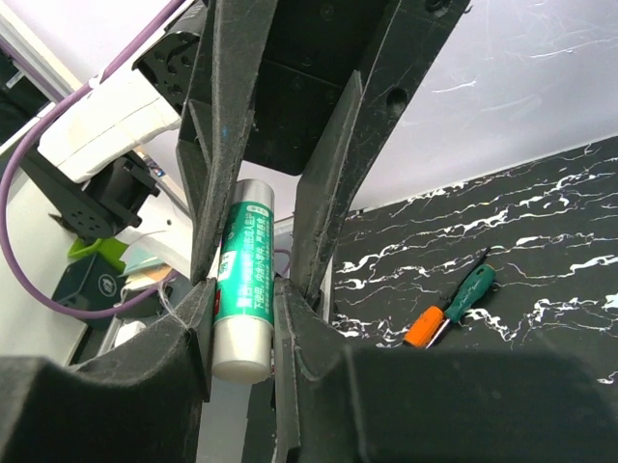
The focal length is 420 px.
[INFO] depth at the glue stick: 0.122m
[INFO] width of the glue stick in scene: 0.017m
